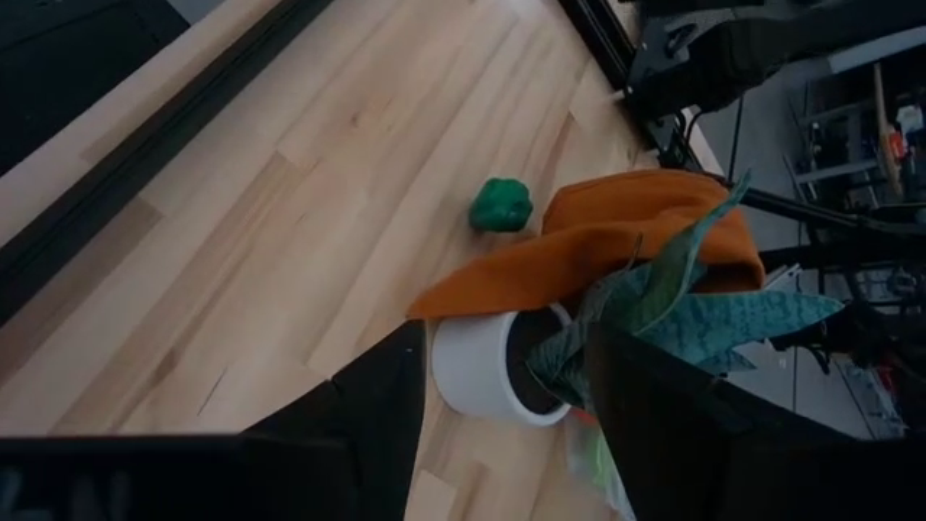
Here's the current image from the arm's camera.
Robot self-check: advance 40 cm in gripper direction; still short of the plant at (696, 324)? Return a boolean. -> false
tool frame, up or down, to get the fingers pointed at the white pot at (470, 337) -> To aim directly at the white pot at (470, 337), the end effector must shift, in its own frame, down.
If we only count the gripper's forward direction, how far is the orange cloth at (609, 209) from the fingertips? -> The orange cloth at (609, 209): 25.4 cm.
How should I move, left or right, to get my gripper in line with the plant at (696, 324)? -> The answer is right.
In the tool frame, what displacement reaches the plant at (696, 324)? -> In the end effector's own frame, reaching the plant at (696, 324) takes a move of 12.5 cm right, 7.2 cm down and 15.0 cm forward.
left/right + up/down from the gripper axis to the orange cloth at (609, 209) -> It's 9.8 cm right and 2.6 cm down in the gripper's frame.
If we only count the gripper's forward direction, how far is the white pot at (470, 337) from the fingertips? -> Estimated 20.1 cm.
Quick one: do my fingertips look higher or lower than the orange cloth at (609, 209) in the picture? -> The fingertips are lower in the picture.
